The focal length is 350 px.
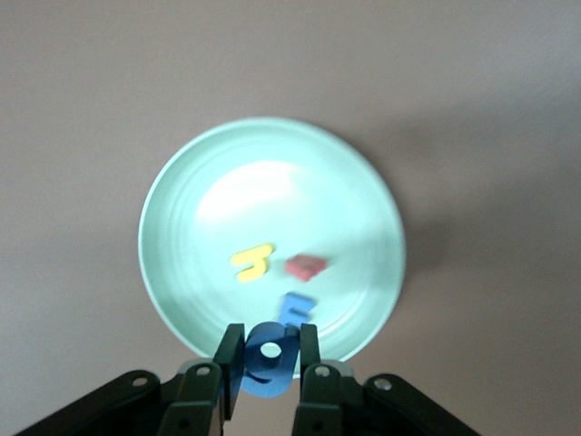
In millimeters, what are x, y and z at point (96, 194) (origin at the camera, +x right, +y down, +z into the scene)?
(-167, -23, 297)

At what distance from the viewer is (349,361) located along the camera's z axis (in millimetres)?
296

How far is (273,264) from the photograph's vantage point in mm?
282

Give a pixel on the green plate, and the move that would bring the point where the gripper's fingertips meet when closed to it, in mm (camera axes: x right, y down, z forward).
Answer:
[182, 182], offset (-75, -93, 105)

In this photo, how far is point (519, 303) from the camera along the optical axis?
266 mm

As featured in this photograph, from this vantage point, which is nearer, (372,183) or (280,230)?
(372,183)

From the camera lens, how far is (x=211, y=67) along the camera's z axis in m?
0.263

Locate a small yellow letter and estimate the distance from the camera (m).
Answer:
(252, 259), 0.281 m

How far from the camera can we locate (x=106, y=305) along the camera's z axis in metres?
0.319

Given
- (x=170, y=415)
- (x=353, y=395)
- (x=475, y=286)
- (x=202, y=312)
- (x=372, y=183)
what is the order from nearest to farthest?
(x=170, y=415) → (x=353, y=395) → (x=372, y=183) → (x=475, y=286) → (x=202, y=312)

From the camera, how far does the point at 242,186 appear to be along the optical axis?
0.894ft

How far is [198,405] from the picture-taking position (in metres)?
0.092

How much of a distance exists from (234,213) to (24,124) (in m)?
0.195

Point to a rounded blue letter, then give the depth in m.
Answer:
(269, 361), 0.150 m

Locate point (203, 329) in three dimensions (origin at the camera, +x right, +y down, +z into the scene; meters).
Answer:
(-0.075, 0.090, 0.292)

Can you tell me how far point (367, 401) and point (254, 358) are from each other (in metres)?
0.055

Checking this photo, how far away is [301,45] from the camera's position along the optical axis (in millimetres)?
250

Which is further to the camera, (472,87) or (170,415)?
(472,87)

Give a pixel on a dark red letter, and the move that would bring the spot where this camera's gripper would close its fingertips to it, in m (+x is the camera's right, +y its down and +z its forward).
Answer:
(306, 266), offset (0.020, -0.028, 0.108)

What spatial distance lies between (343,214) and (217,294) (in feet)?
0.408

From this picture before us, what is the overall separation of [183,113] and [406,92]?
167mm
